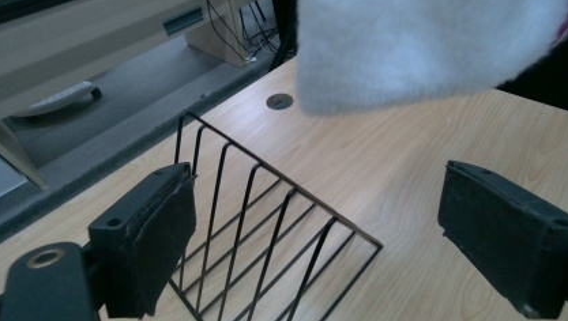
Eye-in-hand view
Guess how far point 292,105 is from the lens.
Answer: ~52.4 centimeters
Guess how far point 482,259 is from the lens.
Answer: ~7.7 centimeters
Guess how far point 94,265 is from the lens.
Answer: ~6.1 centimeters
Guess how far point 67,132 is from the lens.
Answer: ~146.6 centimeters
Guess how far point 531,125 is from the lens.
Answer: ~43.8 centimeters
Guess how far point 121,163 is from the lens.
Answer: ~128.6 centimeters
